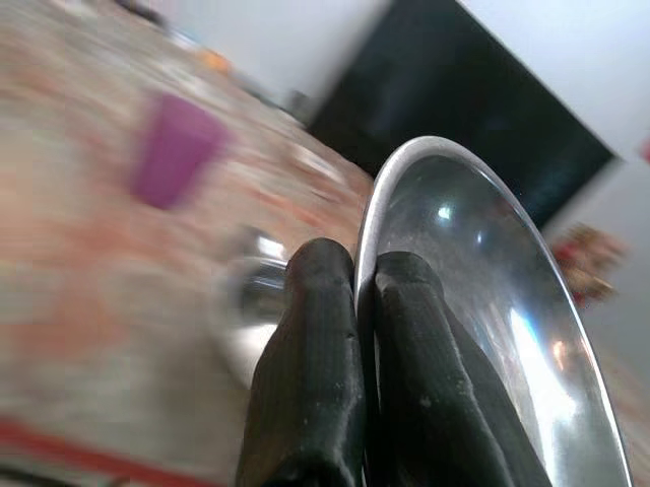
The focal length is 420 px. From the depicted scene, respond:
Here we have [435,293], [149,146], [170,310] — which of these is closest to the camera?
[435,293]

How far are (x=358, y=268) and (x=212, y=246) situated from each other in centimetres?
30.8

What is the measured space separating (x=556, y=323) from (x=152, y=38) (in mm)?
914

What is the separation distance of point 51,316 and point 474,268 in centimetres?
23.2

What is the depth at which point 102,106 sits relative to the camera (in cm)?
46.9

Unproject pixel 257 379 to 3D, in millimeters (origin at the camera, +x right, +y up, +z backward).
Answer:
(-12, -22, -66)

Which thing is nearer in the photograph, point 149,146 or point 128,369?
point 128,369

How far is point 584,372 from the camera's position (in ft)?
0.688

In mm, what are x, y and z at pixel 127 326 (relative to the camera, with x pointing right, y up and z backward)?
(-126, -52, -255)

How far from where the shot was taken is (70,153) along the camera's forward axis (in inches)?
14.15

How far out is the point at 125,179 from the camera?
0.380m

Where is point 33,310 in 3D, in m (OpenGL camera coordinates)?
(-0.164, -0.037, -0.226)

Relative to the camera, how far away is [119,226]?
0.324 m

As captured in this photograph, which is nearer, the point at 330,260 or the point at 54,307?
the point at 330,260

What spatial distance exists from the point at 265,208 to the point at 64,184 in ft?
0.765

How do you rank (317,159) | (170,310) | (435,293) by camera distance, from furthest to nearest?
(317,159), (170,310), (435,293)

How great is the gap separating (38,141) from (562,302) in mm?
408

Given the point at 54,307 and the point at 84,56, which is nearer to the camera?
the point at 54,307

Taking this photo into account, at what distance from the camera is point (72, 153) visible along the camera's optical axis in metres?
0.361

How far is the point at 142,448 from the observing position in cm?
20.5

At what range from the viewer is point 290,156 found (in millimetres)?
762

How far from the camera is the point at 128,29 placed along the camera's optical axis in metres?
0.782

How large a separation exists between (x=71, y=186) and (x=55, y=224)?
0.056m
